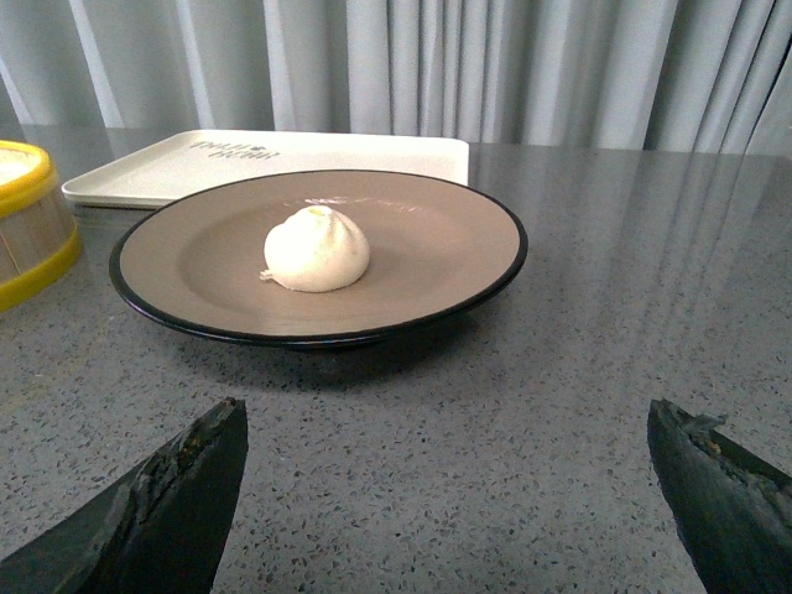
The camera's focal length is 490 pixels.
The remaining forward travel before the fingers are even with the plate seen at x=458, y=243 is 8.0 in.
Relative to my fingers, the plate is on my right.
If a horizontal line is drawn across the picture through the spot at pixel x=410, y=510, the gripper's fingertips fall above it.
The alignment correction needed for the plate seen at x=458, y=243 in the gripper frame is 1.1 in to the right and 1.9 in down.
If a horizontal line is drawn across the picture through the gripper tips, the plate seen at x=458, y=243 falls above it.
